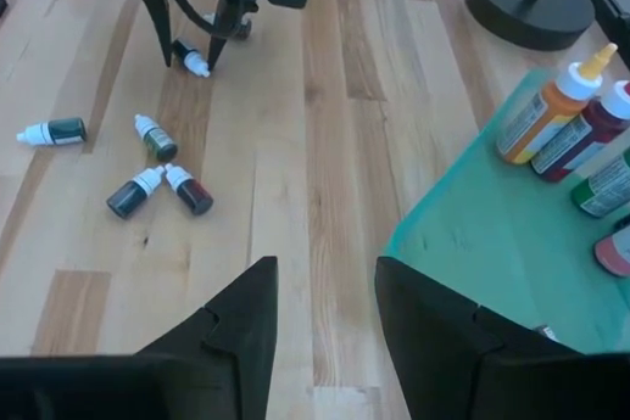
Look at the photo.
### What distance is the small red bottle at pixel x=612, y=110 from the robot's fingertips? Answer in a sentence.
Distance from the claw tips to the small red bottle at pixel x=612, y=110 is estimated at 313 mm.

